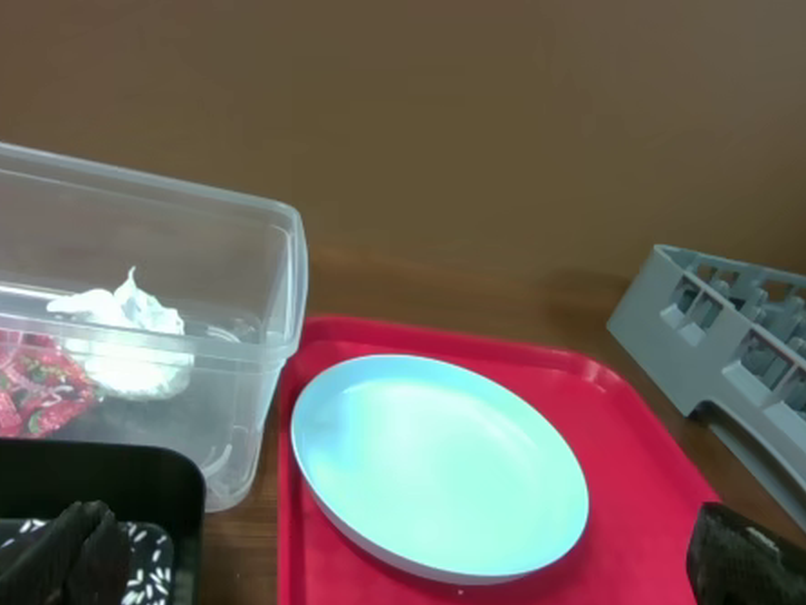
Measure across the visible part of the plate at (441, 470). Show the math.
Real size ≈ 18.2 cm
Edges: (297, 400), (577, 541)
Size in the image = sqrt((577 - 297)^2 + (541 - 400)^2) = 313 px
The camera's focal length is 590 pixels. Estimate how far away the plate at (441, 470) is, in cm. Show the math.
Depth = focal length * real size / size in the image = 590 * 18.2 / 313 = 34.3 cm
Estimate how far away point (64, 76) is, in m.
0.499
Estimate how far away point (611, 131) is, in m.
0.612
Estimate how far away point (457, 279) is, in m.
0.638
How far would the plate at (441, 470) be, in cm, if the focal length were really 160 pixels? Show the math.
Depth = focal length * real size / size in the image = 160 * 18.2 / 313 = 9.3 cm
